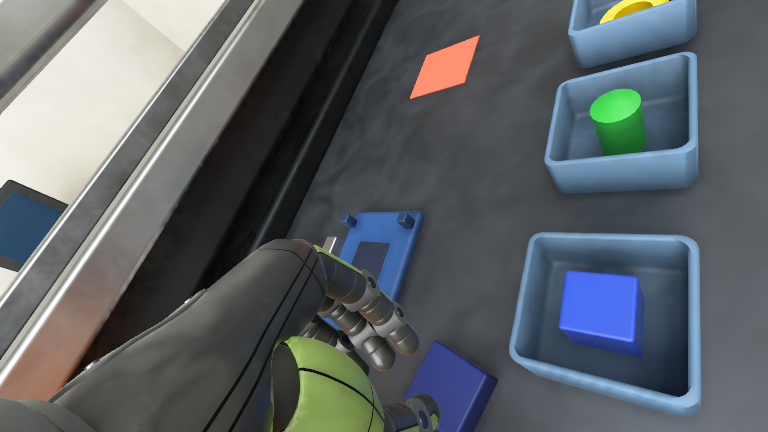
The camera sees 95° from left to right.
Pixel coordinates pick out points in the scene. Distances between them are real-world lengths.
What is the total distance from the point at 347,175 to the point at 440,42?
228mm

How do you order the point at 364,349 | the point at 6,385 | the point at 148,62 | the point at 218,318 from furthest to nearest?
the point at 148,62 > the point at 6,385 > the point at 364,349 > the point at 218,318

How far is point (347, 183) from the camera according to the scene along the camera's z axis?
45.1 cm

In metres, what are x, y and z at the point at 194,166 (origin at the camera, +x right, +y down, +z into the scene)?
(-0.218, -0.057, 0.402)

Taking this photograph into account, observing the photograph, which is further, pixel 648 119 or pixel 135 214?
pixel 135 214

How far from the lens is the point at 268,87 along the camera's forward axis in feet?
1.729

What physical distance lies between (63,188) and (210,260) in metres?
3.096

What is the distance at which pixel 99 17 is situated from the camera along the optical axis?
2.807m

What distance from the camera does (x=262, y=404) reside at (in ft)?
0.251

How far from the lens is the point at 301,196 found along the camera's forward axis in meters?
0.486

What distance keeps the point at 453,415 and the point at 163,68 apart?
151.16 inches

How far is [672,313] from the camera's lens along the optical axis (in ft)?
0.621

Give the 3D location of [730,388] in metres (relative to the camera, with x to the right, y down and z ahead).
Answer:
(0.164, 0.082, 0.165)

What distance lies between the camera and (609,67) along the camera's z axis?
29.7 cm

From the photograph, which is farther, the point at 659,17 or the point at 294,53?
the point at 294,53

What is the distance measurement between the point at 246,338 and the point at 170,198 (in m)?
0.364

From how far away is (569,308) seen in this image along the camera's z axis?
0.618 ft

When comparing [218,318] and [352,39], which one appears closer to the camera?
[218,318]

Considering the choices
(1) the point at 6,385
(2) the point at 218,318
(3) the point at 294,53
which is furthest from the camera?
(3) the point at 294,53

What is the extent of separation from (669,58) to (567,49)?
0.127 m

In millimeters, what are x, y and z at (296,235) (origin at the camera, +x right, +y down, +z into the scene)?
(-116, 26, 462)

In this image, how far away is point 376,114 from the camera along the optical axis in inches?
19.45

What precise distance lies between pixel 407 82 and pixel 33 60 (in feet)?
1.275
